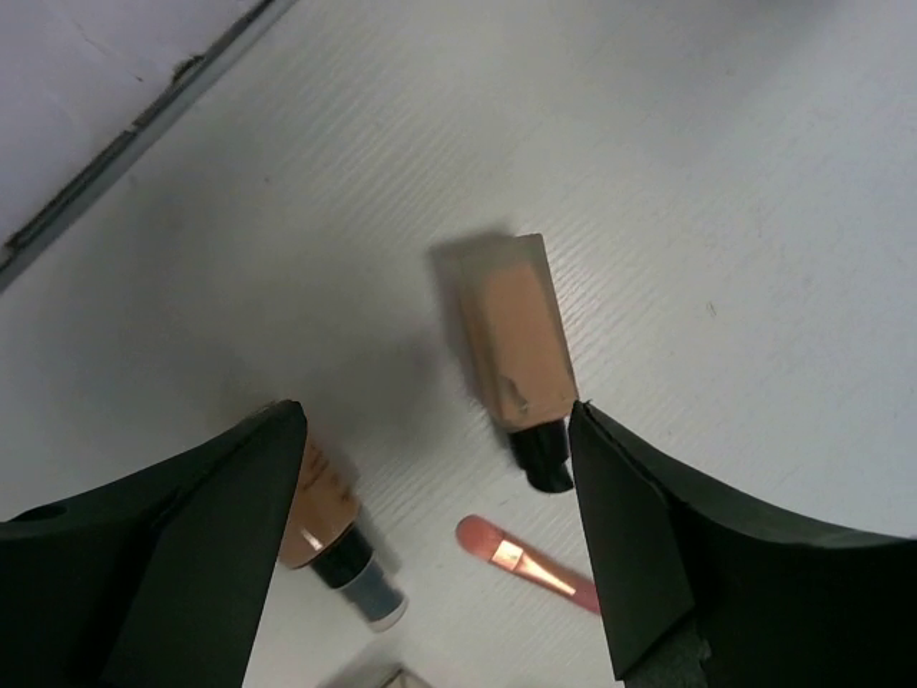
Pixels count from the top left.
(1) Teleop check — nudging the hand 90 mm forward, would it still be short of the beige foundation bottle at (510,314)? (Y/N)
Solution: N
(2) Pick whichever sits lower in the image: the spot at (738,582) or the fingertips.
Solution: the spot at (738,582)
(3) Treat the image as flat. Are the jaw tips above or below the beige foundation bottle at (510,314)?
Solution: below
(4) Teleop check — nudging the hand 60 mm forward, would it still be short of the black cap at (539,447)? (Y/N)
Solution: N
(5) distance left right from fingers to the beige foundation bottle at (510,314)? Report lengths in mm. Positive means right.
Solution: +24
